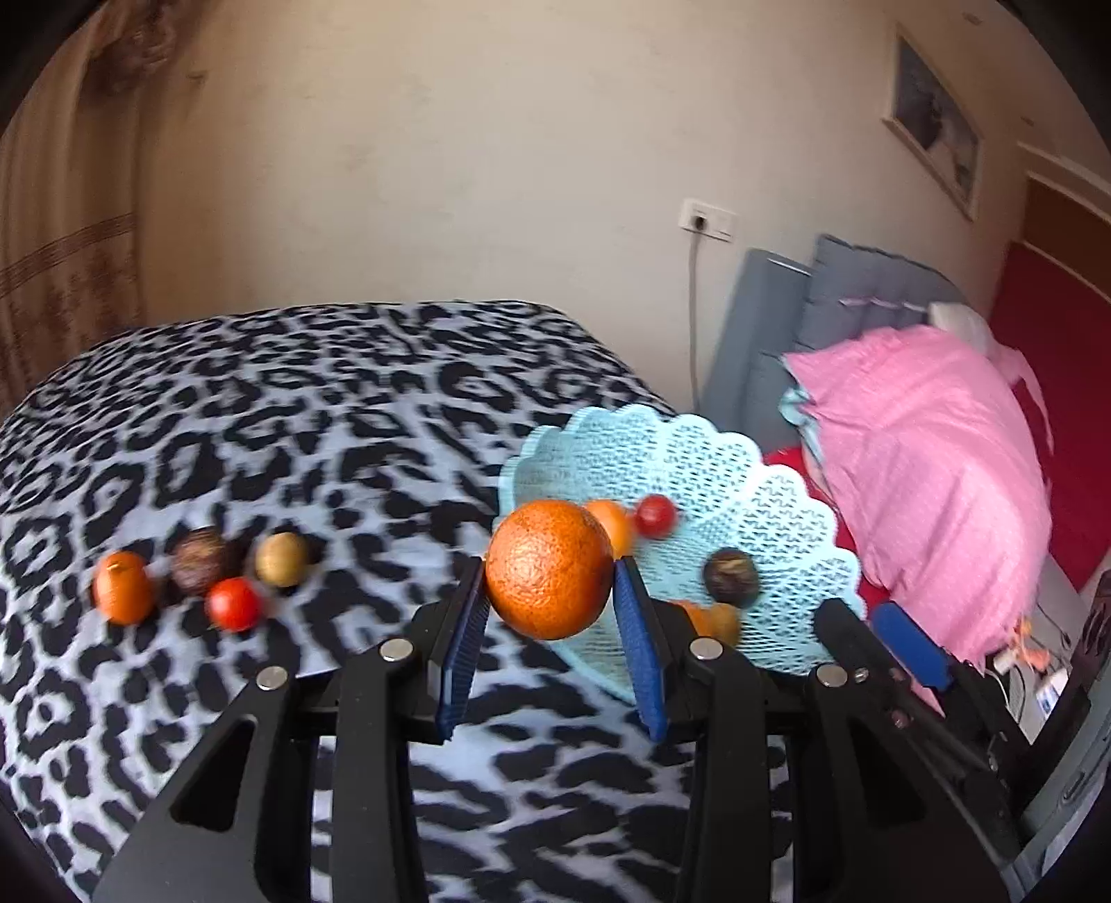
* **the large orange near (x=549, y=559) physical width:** 3.4 centimeters
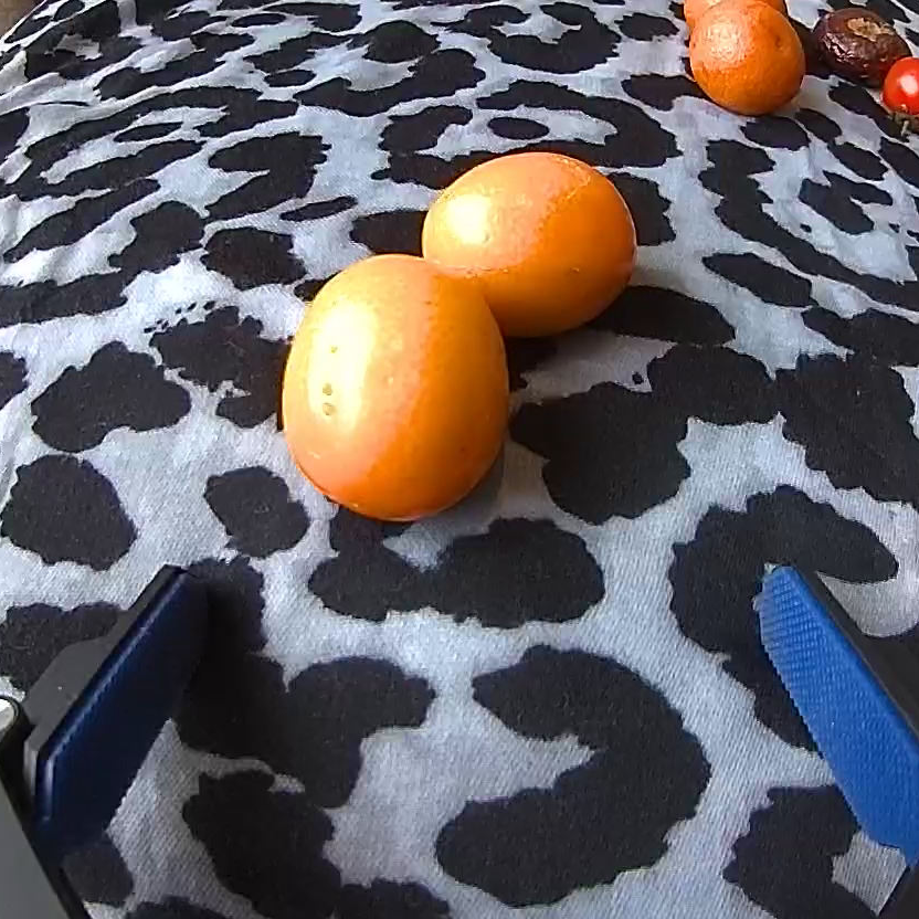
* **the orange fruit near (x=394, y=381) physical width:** 3.5 centimeters
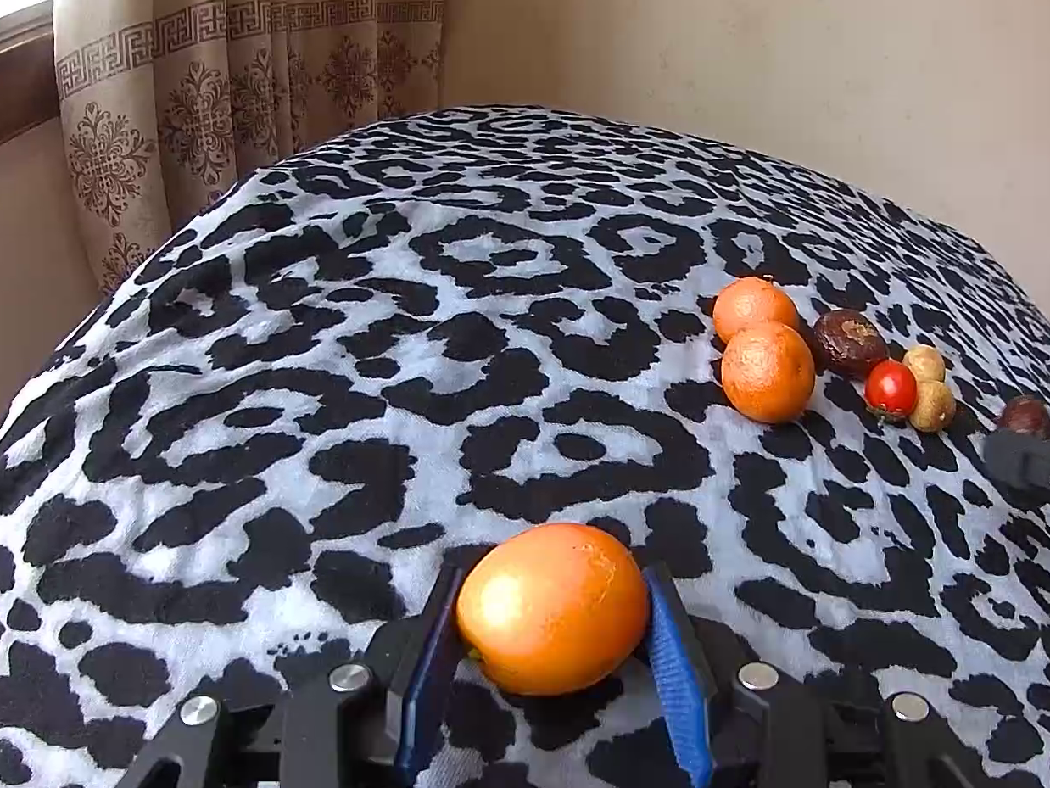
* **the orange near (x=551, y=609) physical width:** 3.7 centimeters
